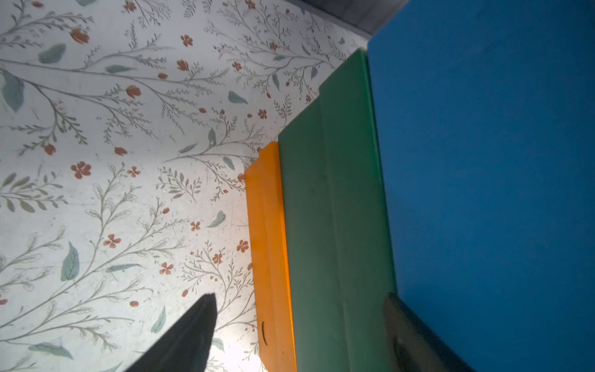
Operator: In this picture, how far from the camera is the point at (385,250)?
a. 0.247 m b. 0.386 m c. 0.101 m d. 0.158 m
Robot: c
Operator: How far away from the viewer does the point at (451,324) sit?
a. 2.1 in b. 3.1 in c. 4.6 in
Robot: b
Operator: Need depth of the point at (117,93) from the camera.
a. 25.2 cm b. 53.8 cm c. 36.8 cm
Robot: a
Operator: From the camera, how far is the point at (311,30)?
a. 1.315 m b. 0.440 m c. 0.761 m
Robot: b
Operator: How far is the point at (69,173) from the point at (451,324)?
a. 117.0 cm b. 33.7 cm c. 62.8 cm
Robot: b
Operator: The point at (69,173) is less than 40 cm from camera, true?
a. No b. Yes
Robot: b
